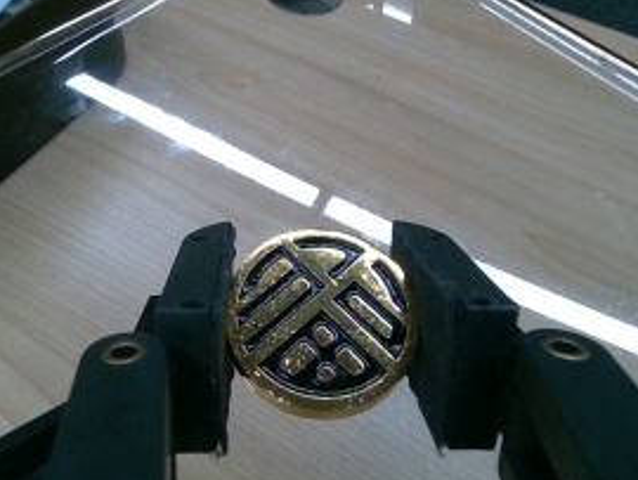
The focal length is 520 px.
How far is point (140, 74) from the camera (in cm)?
27.2
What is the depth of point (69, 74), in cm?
23.5
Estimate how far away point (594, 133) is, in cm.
26.9
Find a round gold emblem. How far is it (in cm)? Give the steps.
Location: (320, 322)
Endpoints: (321, 232), (321, 417)
Apparent size = 417 - 232 = 185 px
Actual size ~ 3.1 cm
Depth = focal length * actual size / apparent size = 520 * 3.1 / 185 = 8.7 cm
